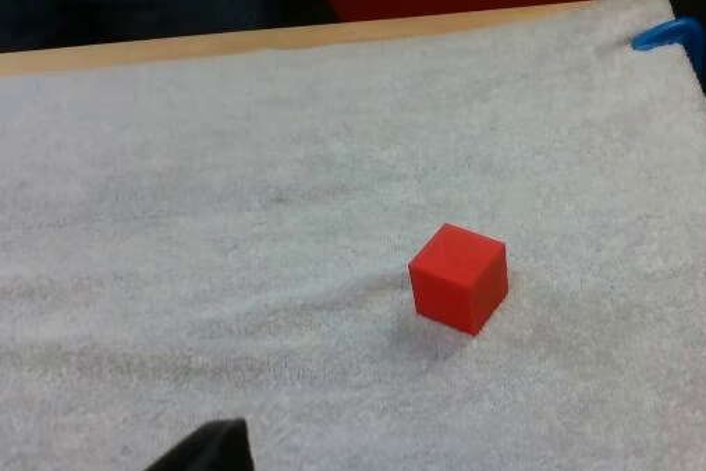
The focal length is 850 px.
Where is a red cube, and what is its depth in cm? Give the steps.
Pixel: (460, 272)
Edge pixels: (440, 321), (476, 233)
Span in pixels = sqrt((476 - 440)**2 + (321 - 233)**2) = 95 px
Actual span ~ 5.2 cm
Distance from the camera = focal length * actual span / span in pixels = 850 * 5.2 / 95 = 46.5 cm
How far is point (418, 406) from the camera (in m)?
0.44
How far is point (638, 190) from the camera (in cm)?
53.5
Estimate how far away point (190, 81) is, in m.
0.68
